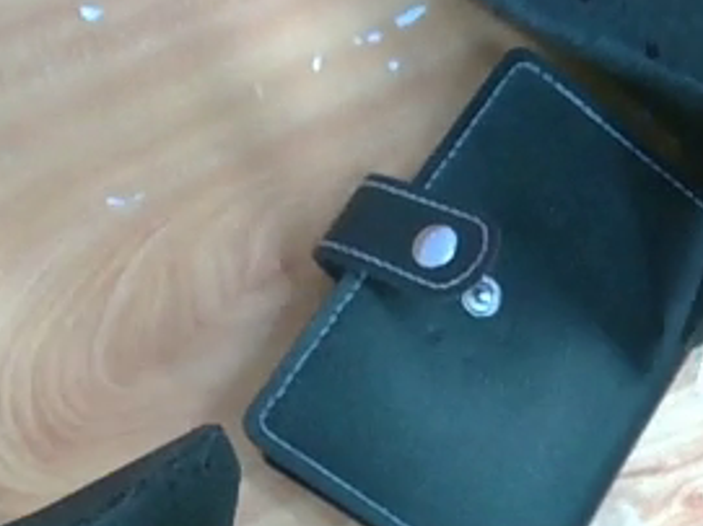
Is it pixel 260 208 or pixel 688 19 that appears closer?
pixel 260 208

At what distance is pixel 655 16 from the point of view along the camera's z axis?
0.278m

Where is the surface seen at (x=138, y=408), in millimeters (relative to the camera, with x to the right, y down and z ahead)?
(-42, 30, 239)

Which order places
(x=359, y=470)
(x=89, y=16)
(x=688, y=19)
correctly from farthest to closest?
(x=688, y=19) > (x=89, y=16) > (x=359, y=470)

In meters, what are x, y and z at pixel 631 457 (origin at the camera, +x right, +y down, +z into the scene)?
(0.069, 0.048, 0.267)

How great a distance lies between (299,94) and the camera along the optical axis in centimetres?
25.9

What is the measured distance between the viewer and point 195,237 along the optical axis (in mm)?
248

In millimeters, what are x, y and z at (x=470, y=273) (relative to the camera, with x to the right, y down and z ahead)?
(24, 2, 219)

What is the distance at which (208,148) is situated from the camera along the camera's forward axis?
25.1 cm

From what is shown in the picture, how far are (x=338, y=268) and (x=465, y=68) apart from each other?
6.5cm

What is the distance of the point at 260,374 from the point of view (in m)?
0.246

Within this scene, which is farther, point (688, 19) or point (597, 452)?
point (688, 19)

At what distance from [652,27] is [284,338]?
0.399 feet

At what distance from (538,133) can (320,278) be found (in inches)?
2.28

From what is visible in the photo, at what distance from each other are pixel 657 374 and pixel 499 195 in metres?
0.055

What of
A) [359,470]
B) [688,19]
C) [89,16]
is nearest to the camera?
[359,470]

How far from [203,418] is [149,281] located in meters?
0.031

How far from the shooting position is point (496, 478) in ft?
0.768

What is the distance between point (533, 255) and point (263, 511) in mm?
79

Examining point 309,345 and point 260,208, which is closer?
point 309,345

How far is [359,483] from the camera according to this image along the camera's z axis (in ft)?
0.744

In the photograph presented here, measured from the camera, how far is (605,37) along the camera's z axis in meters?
0.277

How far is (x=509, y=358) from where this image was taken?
0.783ft
